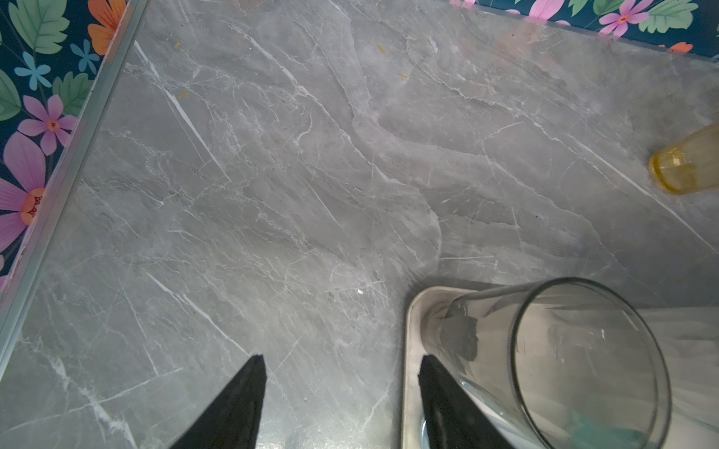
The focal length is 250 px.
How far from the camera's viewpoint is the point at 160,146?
0.274 m

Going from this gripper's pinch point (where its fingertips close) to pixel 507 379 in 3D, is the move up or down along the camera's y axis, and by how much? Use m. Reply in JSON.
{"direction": "down", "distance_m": 0.018}

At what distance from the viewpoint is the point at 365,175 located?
0.291m

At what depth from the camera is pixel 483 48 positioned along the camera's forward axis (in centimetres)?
35.6

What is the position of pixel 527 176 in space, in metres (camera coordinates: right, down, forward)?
(0.227, -0.058, 0.313)

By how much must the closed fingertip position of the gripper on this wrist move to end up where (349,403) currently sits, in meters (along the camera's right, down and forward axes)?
(0.005, 0.104, 0.141)

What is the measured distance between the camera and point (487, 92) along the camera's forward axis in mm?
338

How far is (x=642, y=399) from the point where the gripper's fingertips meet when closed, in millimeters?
157

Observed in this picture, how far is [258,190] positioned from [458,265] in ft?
0.762

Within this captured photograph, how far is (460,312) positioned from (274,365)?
0.171m

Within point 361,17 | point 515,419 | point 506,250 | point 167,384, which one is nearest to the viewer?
point 515,419

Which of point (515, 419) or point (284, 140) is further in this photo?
point (284, 140)

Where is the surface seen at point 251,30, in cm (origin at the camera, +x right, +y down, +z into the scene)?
(-12.0, -23.4, 32.2)

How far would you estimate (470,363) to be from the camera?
0.160 m

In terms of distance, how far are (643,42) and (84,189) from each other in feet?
2.668

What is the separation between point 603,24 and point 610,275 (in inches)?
15.33

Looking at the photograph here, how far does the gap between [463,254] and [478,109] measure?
186 mm

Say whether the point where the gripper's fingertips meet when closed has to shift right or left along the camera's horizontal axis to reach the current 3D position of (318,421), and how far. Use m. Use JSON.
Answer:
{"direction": "left", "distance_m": 0.023}

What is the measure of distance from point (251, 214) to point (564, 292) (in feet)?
0.851

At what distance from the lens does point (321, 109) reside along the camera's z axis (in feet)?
1.002

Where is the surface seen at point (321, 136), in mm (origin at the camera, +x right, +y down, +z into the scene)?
(-28, -99, 297)

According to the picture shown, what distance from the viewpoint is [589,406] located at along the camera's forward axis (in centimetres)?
14.6

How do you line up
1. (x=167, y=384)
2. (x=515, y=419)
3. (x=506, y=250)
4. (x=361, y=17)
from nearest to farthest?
(x=515, y=419)
(x=167, y=384)
(x=506, y=250)
(x=361, y=17)

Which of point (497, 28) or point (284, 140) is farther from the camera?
point (497, 28)

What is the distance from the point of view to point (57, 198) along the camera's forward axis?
0.254 meters

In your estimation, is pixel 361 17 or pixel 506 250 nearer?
pixel 506 250

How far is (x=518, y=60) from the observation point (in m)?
0.358
